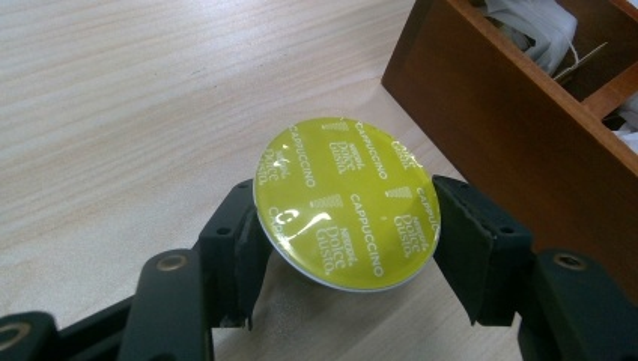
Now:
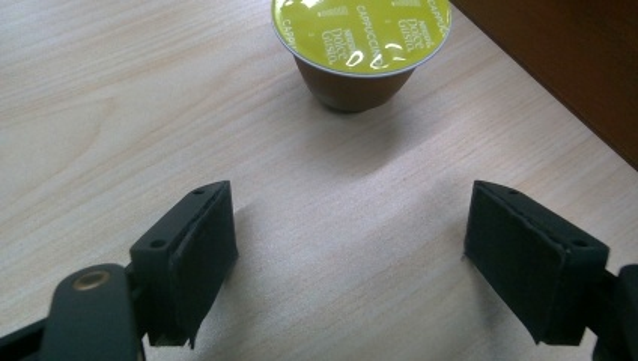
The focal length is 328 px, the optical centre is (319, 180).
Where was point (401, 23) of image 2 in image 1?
[396, 220]
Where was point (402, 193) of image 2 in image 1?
out of view
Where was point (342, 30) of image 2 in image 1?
[338, 229]
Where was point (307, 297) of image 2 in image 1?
out of view
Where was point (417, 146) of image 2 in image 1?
[402, 303]
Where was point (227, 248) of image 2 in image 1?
on the gripper
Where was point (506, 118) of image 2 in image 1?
hidden
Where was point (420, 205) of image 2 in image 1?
out of view
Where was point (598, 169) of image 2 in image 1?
hidden
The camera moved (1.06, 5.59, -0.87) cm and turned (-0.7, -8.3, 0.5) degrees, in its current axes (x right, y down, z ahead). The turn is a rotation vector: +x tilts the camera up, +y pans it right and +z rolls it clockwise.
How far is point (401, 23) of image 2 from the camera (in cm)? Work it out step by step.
In image 1: (396, 220)
Lens distortion: small
Corrected for the turn = (396, 220) rotated by (0.7, 8.3, -0.5) degrees = (448, 217)
Parallax in y = 217 − 23 = 194 px
Pixels from centre = 217 − 180 = 37 px
Depth = (focal length × move down − pixels from centre × move ahead) ÷ parallax = (328 × 5.59 − 37 × (-0.87)) ÷ 194 = (1833.52 − (-32.19)) ÷ 194 = 1865.71 ÷ 194 = 9.6 cm
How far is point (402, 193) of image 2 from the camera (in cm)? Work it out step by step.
In image 1: out of view, so can't triangulate
Estimated depth ≈ 11.5 cm
